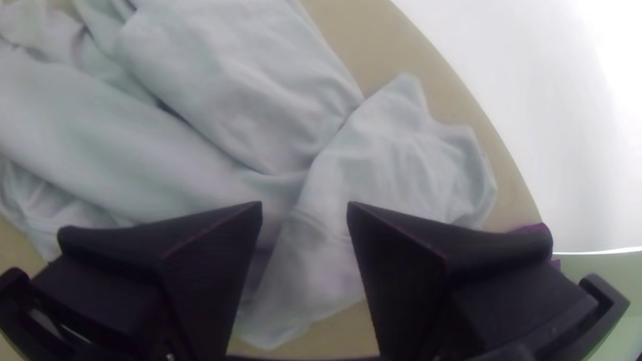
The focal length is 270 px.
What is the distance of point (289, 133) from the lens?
0.527 feet

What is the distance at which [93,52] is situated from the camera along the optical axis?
0.115 metres

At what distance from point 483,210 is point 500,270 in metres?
0.184

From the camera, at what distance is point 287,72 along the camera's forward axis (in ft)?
0.536

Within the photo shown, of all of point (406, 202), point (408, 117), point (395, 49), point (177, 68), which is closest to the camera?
point (177, 68)

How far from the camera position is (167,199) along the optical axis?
12.3cm

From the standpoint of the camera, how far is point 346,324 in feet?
0.680

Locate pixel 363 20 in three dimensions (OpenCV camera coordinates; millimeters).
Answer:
(45, -158, 229)

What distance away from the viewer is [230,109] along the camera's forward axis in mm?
137

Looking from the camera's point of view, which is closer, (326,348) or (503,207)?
(326,348)

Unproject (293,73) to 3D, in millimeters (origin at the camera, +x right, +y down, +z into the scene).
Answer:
(-18, -70, 166)

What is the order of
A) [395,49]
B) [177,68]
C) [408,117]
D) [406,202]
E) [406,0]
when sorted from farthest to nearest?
[406,0] → [395,49] → [408,117] → [406,202] → [177,68]

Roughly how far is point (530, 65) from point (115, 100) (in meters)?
0.503

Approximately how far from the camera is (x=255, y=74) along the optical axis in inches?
5.72

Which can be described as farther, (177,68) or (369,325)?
(369,325)

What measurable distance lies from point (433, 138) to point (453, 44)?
25.3cm

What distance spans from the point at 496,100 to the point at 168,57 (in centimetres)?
47.9

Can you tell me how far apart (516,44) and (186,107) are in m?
0.433

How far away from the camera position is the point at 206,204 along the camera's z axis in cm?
12.1

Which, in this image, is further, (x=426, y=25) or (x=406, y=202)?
(x=426, y=25)

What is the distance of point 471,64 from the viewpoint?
351mm

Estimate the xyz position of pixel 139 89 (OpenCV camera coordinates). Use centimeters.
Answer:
(-10.7, -5.0, 12.3)

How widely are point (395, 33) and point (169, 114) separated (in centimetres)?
23.7
